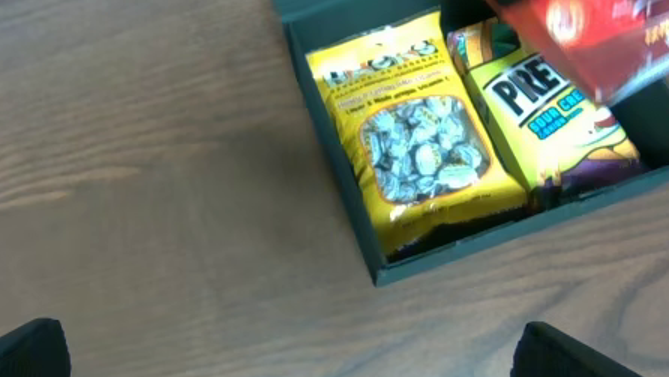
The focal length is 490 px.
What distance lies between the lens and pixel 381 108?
35.9cm

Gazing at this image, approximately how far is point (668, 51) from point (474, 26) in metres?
0.16

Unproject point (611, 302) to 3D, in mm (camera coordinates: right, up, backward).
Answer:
(183, -76, -344)

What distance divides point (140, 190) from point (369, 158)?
0.19 metres

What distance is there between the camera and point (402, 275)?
31.6 cm

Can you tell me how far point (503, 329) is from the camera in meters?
0.34

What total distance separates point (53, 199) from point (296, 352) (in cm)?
23.9

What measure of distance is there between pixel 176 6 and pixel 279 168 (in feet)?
0.63

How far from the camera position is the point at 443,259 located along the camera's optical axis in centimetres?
31.6

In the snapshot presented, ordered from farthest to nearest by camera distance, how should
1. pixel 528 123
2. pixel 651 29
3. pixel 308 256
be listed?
1. pixel 308 256
2. pixel 528 123
3. pixel 651 29

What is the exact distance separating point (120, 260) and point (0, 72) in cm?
23.0

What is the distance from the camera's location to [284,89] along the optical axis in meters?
0.41

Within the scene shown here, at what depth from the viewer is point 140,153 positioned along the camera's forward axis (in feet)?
1.30

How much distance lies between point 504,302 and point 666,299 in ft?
0.33

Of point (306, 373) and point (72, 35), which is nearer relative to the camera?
point (306, 373)

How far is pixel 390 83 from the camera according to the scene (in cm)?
36.6

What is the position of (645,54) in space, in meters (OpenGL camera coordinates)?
(0.136, 0.059, -0.226)

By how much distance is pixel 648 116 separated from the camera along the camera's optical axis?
0.32 m

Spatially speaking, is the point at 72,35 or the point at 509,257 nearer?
the point at 509,257

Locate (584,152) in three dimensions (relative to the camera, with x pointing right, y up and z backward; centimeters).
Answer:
(16.2, 2.4, -33.4)

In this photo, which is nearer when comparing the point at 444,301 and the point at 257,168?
the point at 444,301

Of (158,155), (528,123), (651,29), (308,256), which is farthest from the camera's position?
(158,155)

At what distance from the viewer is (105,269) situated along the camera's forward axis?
0.37 metres
